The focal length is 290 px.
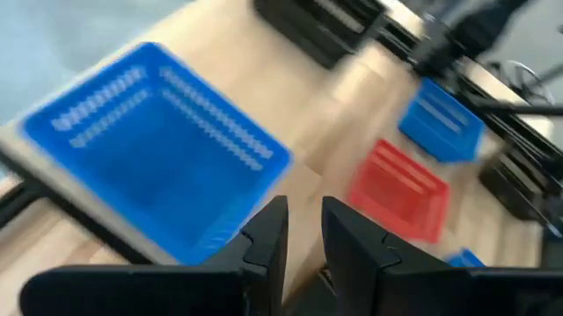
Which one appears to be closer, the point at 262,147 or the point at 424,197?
the point at 262,147

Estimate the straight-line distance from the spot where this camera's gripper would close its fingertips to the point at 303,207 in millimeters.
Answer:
339

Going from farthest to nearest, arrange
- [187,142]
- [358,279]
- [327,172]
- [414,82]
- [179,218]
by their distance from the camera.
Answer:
[414,82]
[327,172]
[187,142]
[179,218]
[358,279]

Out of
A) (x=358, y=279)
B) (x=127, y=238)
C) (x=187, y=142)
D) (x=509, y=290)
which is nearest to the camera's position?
(x=509, y=290)

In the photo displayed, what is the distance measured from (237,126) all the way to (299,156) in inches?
9.38

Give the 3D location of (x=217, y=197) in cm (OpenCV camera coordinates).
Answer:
(-5.9, 3.4, 25.7)

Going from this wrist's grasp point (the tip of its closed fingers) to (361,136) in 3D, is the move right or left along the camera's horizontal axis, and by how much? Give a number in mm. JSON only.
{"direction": "right", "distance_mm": 136}

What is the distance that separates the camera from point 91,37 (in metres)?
1.33

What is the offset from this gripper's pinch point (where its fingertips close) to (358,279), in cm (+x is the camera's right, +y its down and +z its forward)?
(0.8, 1.0, -4.0)

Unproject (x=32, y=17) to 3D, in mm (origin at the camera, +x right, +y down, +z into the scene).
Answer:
(-1138, -648, 1282)

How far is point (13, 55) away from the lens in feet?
3.90

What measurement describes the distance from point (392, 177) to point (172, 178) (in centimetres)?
39.5

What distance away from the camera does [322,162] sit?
483 millimetres

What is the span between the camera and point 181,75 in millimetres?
240

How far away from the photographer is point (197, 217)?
0.24 metres

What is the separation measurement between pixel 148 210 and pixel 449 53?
653 millimetres

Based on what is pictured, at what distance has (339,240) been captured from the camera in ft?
0.27

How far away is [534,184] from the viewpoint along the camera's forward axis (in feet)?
1.99

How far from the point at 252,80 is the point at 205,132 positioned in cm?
8.4

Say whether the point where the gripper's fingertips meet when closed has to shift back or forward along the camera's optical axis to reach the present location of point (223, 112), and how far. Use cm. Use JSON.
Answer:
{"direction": "forward", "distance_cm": 13.4}

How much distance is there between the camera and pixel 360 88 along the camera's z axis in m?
0.58

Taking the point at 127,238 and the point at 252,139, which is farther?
the point at 252,139

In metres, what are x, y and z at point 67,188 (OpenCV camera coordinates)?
(-0.167, 0.022, 0.218)

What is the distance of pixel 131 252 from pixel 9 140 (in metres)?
0.13

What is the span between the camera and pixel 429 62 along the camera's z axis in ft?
2.07

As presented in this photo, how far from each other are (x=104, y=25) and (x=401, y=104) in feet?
4.81

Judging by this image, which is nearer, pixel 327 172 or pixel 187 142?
pixel 187 142
